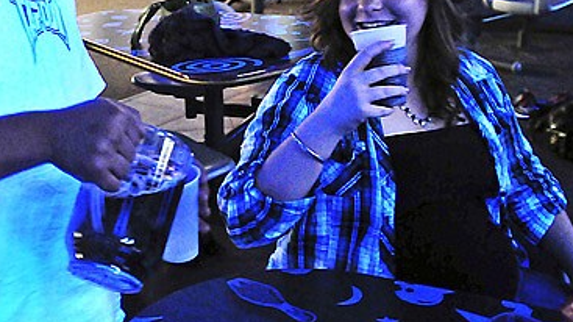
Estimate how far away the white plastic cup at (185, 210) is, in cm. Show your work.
Edges: (198, 168), (173, 264)
Physical size ≈ 12.8 cm
Apparent size = √((198 − 173)² + (264 − 168)²) = 99 px
Focal length ≈ 810 px
Depth = focal length × physical size / apparent size = 810 × 12.8 / 99 = 104.7 cm
